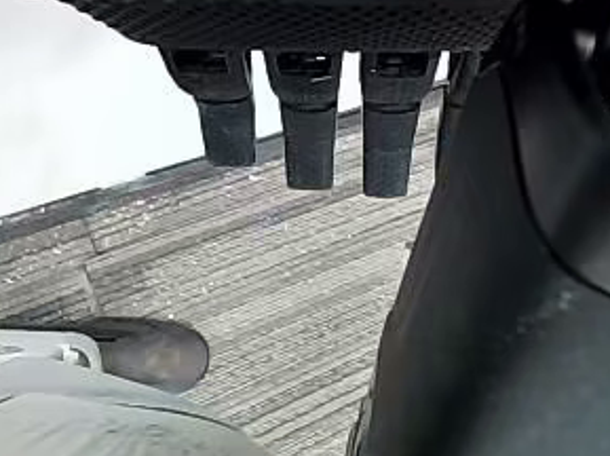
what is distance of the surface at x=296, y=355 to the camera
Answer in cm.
~62.3 centimeters
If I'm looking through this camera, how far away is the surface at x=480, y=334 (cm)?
~6.7 centimeters
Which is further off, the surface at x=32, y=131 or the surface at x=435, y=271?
The surface at x=32, y=131
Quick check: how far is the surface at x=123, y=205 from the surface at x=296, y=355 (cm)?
~21.0 centimeters
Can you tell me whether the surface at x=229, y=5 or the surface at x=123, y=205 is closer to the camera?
The surface at x=229, y=5
